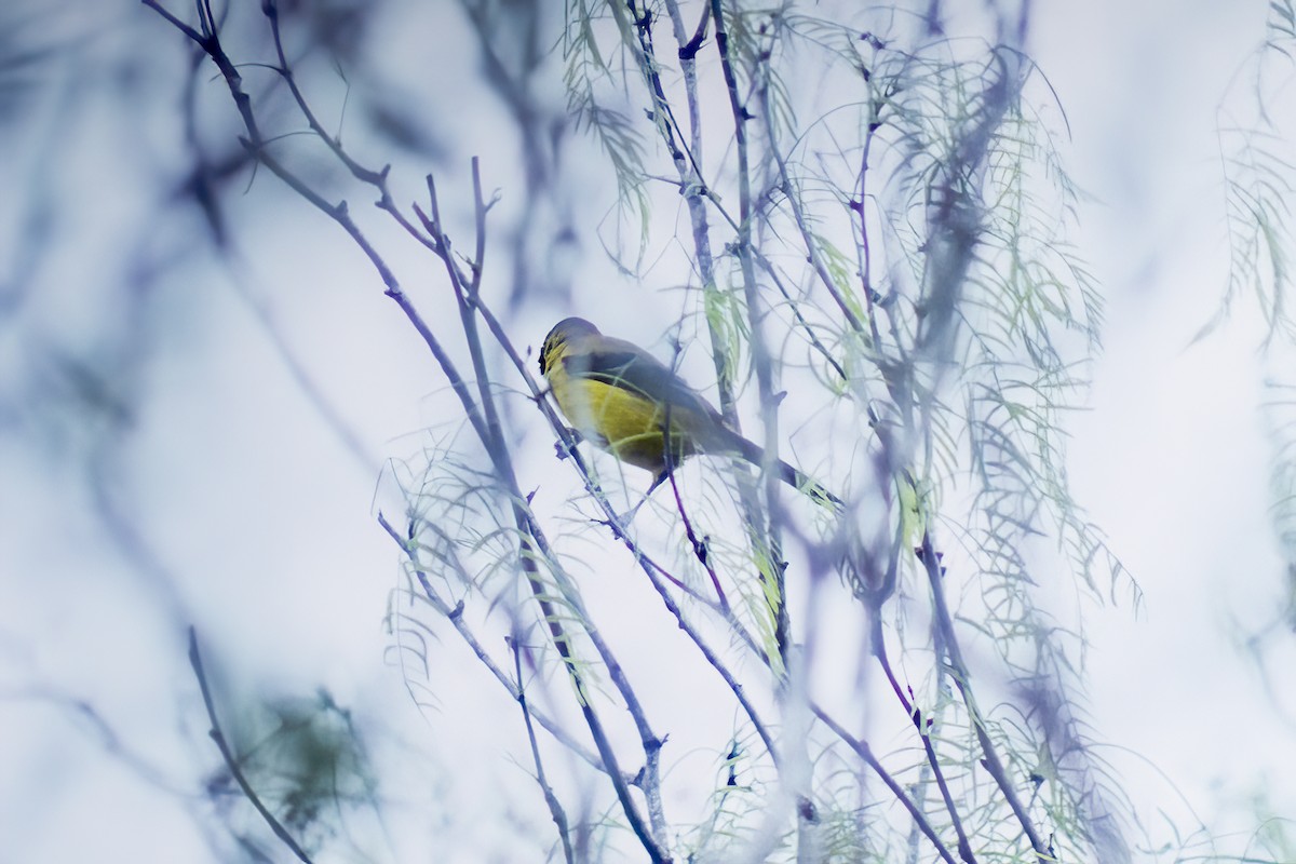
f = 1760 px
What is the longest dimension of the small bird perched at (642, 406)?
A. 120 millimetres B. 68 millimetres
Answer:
A
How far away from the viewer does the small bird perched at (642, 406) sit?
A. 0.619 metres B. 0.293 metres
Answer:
A
